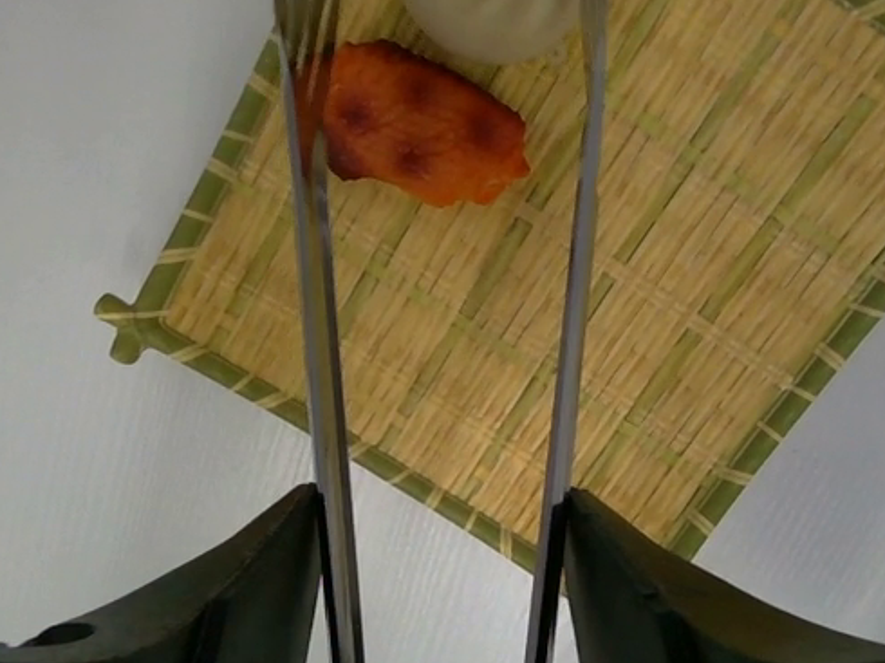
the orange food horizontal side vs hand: Left.
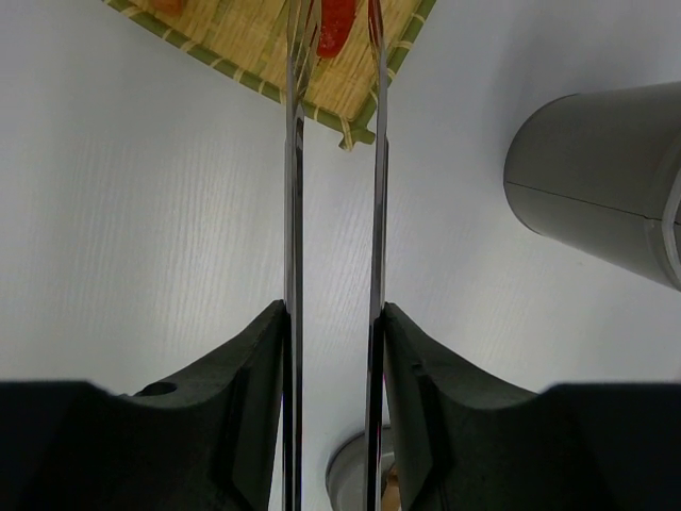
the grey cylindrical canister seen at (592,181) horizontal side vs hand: Right.
